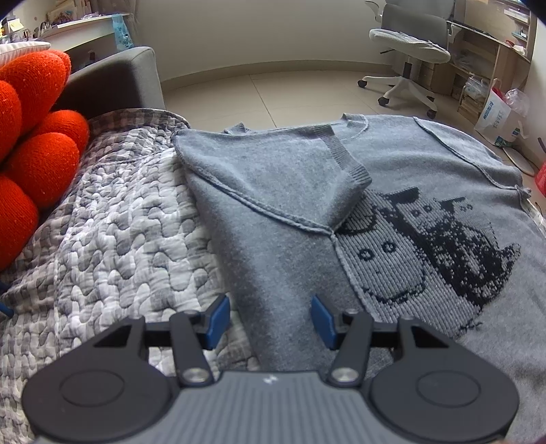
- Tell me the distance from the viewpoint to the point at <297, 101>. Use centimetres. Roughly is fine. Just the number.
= 129
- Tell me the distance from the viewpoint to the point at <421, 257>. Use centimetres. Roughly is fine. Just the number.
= 18
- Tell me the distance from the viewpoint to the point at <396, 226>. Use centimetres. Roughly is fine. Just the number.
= 20
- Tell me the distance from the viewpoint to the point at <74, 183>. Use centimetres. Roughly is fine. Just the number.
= 28
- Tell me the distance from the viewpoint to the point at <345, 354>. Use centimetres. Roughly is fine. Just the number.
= 7
